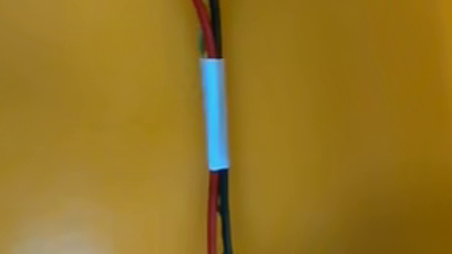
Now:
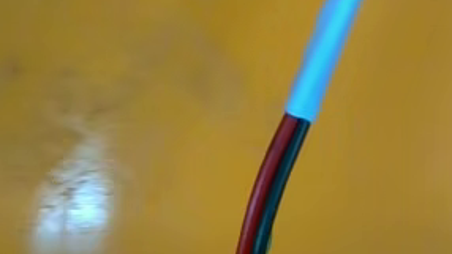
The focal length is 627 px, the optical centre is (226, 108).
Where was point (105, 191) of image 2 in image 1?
out of view
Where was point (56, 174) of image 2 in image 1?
out of view
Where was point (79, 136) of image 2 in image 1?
out of view
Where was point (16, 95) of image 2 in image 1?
out of view
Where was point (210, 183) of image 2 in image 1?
out of view
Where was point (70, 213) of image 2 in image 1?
out of view
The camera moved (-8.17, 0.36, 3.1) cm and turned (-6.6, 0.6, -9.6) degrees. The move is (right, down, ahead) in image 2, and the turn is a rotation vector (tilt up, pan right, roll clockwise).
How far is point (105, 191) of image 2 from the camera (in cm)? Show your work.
In image 1: out of view, so can't triangulate
Depth by eye ≈ 12.6 cm
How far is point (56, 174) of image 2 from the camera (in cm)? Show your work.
In image 1: out of view, so can't triangulate
Depth by eye ≈ 12.4 cm
